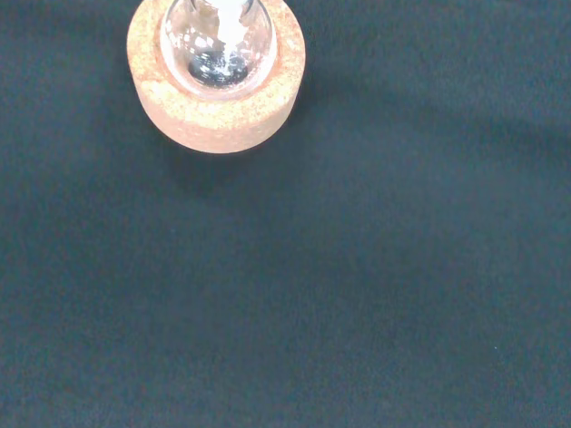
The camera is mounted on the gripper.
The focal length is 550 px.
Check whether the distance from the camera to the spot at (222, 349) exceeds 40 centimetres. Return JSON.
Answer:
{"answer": false}
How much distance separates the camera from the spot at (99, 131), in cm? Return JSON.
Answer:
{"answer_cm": 26.1}
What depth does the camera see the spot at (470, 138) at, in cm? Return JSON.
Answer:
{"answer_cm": 28.6}
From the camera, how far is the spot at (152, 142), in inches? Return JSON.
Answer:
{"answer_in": 10.4}
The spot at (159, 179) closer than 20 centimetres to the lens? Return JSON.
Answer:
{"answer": false}
